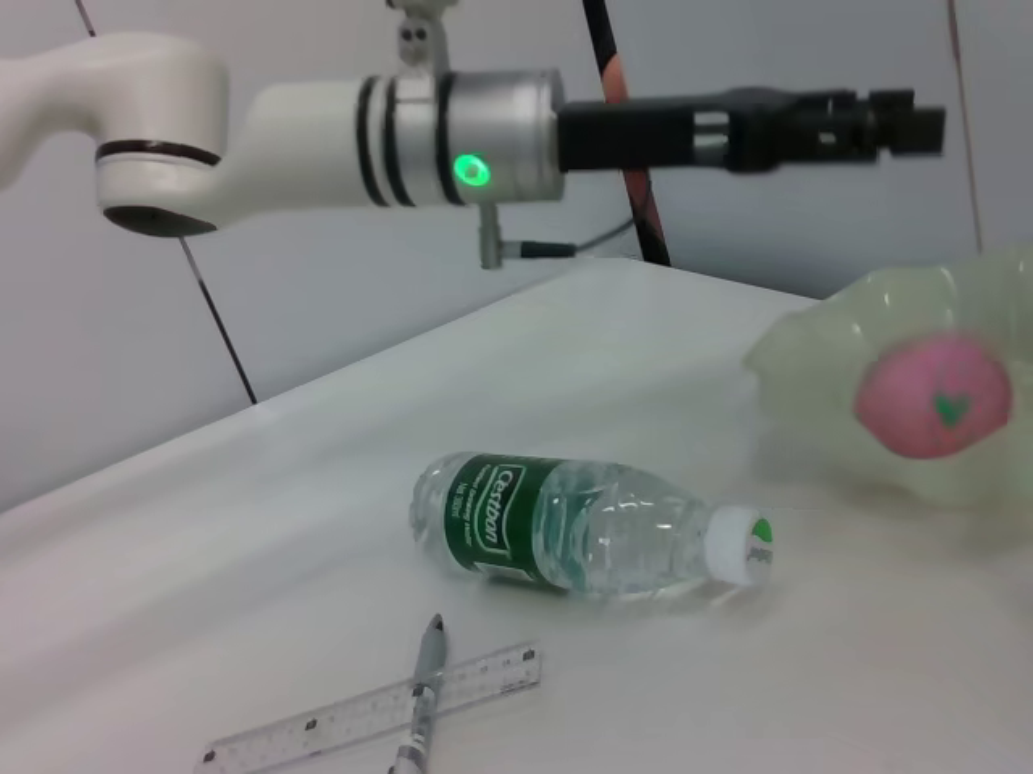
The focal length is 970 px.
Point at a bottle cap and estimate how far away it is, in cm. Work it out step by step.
Position in the image: (736, 540)
Endpoints: (738, 507), (738, 584)
Span in pixels = 584 - 507 = 77 px
Physical span ≈ 3.1 cm
Depth = focal length · physical span / span in pixels = 970 · 3.1 / 77 = 39.1 cm
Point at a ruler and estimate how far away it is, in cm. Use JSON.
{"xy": [360, 718], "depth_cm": 41.6}
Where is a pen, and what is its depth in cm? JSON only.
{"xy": [414, 740], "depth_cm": 38.1}
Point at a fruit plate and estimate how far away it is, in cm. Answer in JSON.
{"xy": [812, 362], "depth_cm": 52.9}
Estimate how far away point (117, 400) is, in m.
0.800
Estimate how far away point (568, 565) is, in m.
0.427
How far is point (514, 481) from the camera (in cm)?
45.3
